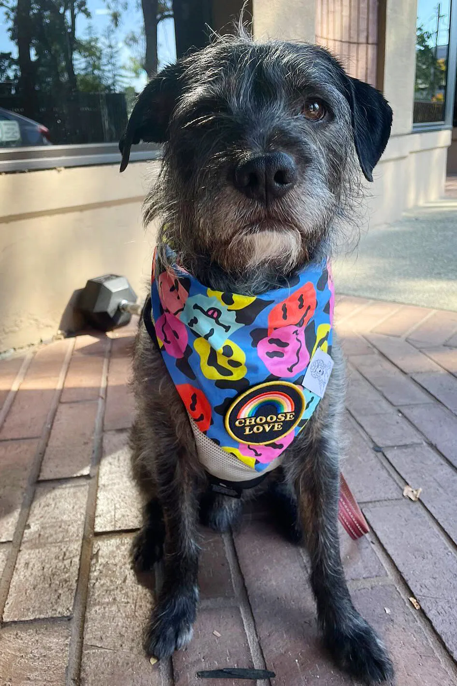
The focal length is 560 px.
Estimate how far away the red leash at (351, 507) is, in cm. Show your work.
Edge pixels: (340, 477), (369, 532)
Actual size: about 7.1 cm
Apparent size = sqrt((369 - 340)^2 + (532 - 477)^2) = 62 px
Depth = focal length * actual size / apparent size = 560 * 7.1 / 62 = 64.1 cm
